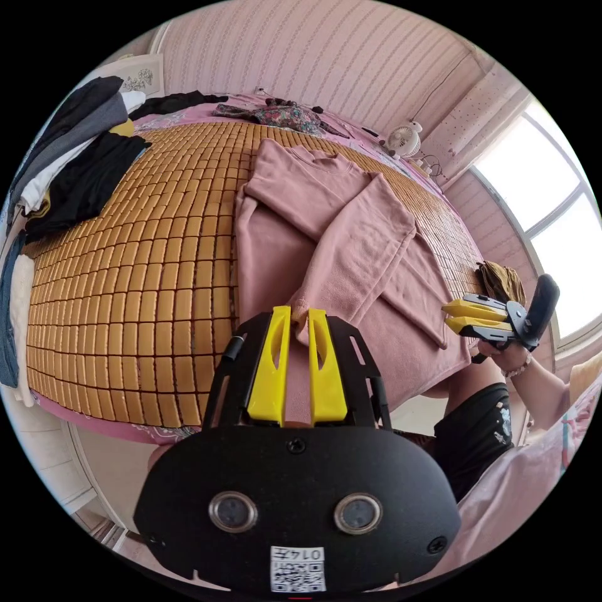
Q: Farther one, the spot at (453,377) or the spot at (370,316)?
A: the spot at (453,377)
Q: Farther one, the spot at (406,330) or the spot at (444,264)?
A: the spot at (444,264)
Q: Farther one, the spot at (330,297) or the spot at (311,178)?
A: the spot at (311,178)
